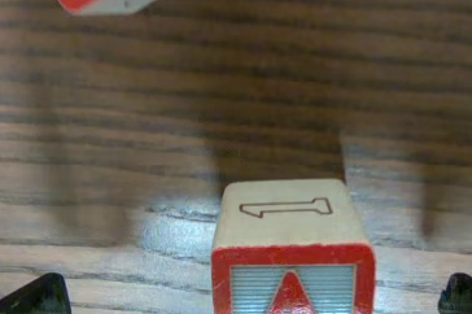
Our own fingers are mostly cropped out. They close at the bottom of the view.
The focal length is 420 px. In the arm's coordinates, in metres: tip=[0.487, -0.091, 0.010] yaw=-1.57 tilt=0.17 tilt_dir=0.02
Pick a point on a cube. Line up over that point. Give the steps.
Cube: pixel (292, 258)
Spot straight below the gripper: (246, 298)
Error right in the picture ≈ 0.008 m
Error up in the picture ≈ 0.020 m
Picture right, in the arm's axes = (cos(yaw), sin(yaw)) = (cos(-1.57), sin(-1.57)) = (0.001, -1.000)
Picture up, in the arm's axes = (-sin(yaw), cos(yaw)) = (1.000, 0.001)
Move = error right * picture right + error up * picture up = 0.008 * (0.001, -1.000) + 0.020 * (1.000, 0.001) = (0.020, -0.008) m
Target = tip + move = (0.487, -0.091) + (0.020, -0.008) = (0.507, -0.099) m
Length of the move = sqrt(0.020^2 + (-0.008)^2) = 0.022 m
Lined up to begin with (within 0.02 m)? 0.022 >= 0.02, so no
